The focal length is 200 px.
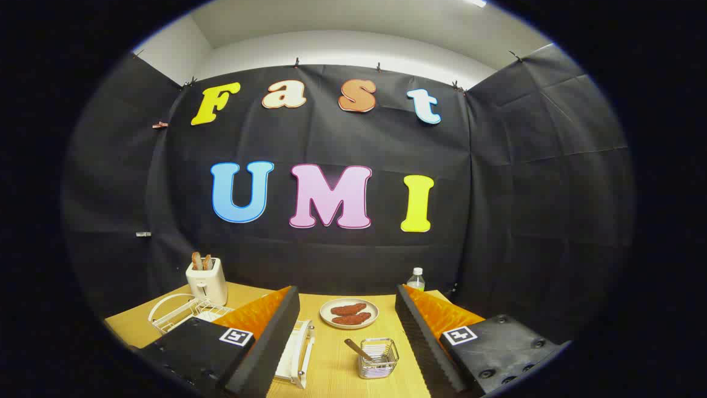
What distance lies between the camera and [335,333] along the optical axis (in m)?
0.454

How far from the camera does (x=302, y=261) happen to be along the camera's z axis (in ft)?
2.591

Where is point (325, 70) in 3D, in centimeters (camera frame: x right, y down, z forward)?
(-15.1, -84.0, 88.8)

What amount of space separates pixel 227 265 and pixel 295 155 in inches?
26.27

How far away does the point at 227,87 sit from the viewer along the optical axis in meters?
0.809

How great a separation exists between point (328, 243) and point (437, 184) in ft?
2.012

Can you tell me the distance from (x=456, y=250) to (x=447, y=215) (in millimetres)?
232

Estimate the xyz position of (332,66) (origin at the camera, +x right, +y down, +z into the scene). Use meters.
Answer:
(-0.116, -0.881, 0.894)

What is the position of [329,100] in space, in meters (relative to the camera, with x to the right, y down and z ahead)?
(-0.117, -0.567, 0.876)

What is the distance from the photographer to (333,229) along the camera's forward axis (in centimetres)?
82.4

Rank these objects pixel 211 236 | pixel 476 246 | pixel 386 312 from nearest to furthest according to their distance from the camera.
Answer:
pixel 386 312 → pixel 211 236 → pixel 476 246

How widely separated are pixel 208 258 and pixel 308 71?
1.156m

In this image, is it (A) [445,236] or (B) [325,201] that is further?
(A) [445,236]

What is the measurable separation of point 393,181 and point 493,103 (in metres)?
0.792

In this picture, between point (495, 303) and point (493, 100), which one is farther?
point (493, 100)

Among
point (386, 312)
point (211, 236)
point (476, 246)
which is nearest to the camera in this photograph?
point (386, 312)

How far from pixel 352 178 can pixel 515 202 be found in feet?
2.508

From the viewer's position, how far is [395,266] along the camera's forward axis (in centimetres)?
85.3

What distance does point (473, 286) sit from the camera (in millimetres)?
811

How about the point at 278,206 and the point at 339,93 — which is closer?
the point at 278,206

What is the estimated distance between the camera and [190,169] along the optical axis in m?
0.743

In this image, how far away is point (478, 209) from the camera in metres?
0.888

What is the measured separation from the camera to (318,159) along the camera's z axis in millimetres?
845
